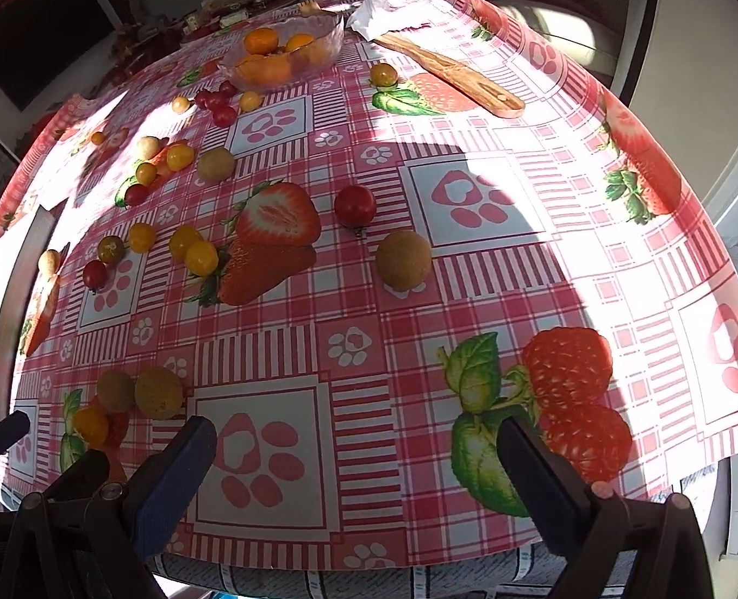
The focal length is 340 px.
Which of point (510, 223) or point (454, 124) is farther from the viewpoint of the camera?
point (454, 124)

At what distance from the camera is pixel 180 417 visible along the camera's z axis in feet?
0.47

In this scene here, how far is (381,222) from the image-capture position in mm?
175

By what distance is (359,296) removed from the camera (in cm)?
15.7

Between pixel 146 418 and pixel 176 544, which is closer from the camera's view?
pixel 176 544

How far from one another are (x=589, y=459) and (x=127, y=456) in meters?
0.23

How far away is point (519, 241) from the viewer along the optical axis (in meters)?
0.16

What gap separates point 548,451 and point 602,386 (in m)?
0.07

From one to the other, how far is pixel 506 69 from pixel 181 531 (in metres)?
0.40

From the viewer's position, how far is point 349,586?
9.6cm

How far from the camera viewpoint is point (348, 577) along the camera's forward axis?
98 mm

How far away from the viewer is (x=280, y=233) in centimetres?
18.1

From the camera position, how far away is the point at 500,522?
0.10 m

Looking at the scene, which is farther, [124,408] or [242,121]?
[242,121]

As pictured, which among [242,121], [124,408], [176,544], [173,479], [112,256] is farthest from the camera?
[242,121]

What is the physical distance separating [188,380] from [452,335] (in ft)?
0.43

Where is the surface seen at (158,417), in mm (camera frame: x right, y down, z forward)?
(-100, 54, 128)

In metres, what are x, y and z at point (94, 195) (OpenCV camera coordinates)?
(-0.297, -0.122, 0.262)

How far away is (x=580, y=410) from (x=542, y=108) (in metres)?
0.21

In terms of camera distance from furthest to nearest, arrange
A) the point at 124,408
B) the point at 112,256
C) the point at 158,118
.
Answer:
the point at 158,118 → the point at 112,256 → the point at 124,408

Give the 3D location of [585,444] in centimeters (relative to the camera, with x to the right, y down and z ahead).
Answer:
(9.2, 5.8, 10.8)

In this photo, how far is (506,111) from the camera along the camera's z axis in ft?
0.64

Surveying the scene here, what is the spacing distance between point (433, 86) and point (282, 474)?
0.29m
